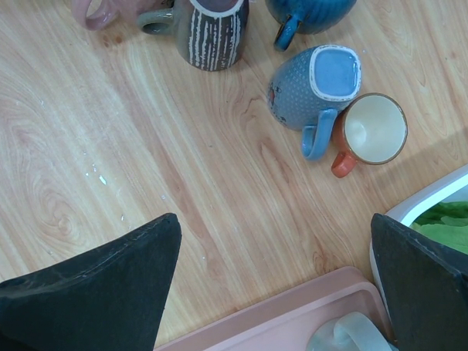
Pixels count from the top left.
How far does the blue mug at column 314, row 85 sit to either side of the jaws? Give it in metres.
Right by 0.032 m.
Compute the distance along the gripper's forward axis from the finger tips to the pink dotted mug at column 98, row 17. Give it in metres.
0.206 m.
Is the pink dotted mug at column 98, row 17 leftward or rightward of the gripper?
Left.
